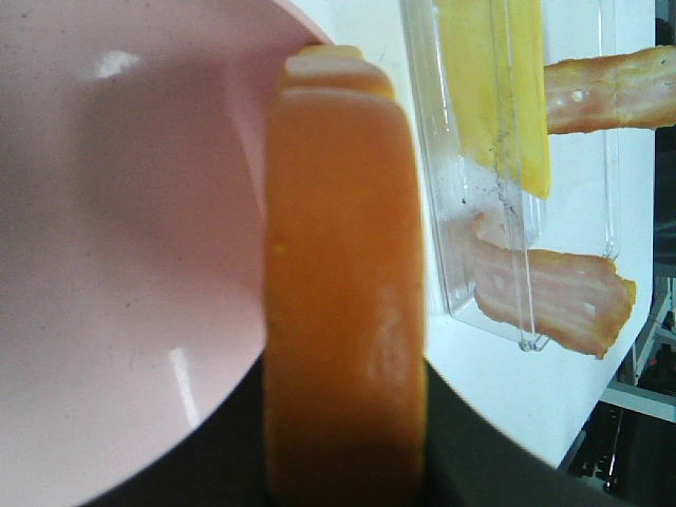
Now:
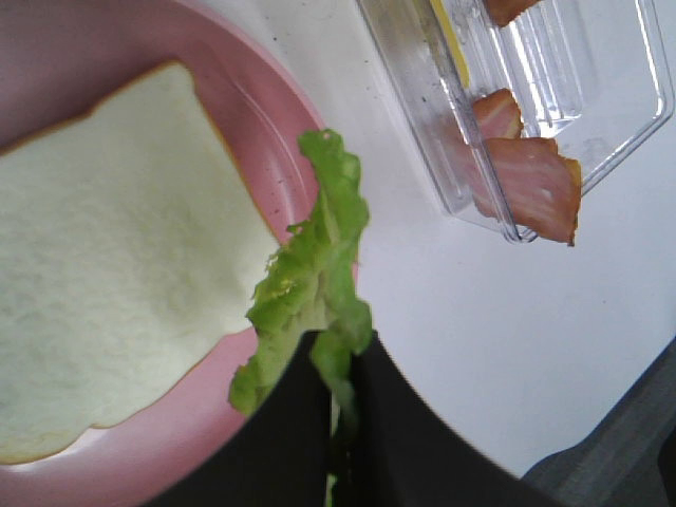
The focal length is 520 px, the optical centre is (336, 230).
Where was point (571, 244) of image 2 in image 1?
[601, 357]
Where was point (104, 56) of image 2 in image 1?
[222, 81]
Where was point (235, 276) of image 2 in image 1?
hidden
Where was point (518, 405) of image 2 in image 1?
out of view
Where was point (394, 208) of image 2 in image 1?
hidden
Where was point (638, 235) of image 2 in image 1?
[551, 353]
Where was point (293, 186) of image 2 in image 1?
hidden
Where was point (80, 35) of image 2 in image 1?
[209, 52]
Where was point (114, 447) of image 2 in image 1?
out of view
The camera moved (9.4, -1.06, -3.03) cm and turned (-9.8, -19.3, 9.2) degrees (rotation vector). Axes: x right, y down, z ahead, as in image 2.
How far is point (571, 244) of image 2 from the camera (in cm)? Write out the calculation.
Same point in image 1: (601, 357)
Lens distortion: small
Without the rotation = (601, 357) rotated by (9.8, 19.3, -9.2) degrees = (885, 217)
Disparity in x = 885 − 571 = 314 px
Pixels from centre = 885 − 336 = 549 px
Depth = (focal length × move right − pixels from centre × move ahead) ÷ disparity = (520 × 9.4 − 549 × (-3.03)) ÷ 314 = (4888 − (-1663.47)) ÷ 314 = 6551.47 ÷ 314 = 20.9 cm
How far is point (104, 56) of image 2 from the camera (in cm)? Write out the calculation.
Same point in image 1: (222, 81)
Lens distortion: small
Without the rotation = (222, 81) rotated by (9.8, 19.3, -9.2) degrees = (367, -9)
Disparity in x = 367 − 104 = 263 px
Pixels from centre = 367 − 336 = 31 px
Depth = (focal length × move right − pixels from centre × move ahead) ÷ disparity = (520 × 9.4 − 31 × (-3.03)) ÷ 263 = (4888 − (-93.93)) ÷ 263 = 4981.93 ÷ 263 = 18.9 cm
